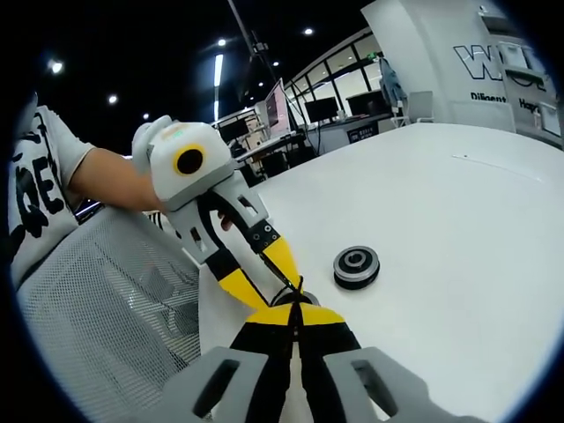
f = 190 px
Prompt: So how far away from us is the surface at (318, 68) in this picture? [cm] Format: JSON
Response: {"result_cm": 316.4}

Prompt: What's the distance from my viewpoint to the surface at (268, 293)? [cm] Format: JSON
Response: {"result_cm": 18.4}

Prompt: Is distance camera to the surface at (221, 345) smaller than 6 cm? Format: JSON
Response: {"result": false}

Prompt: I want to know how far the surface at (166, 312) is from the camera. [cm] Format: JSON
Response: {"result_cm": 16.5}

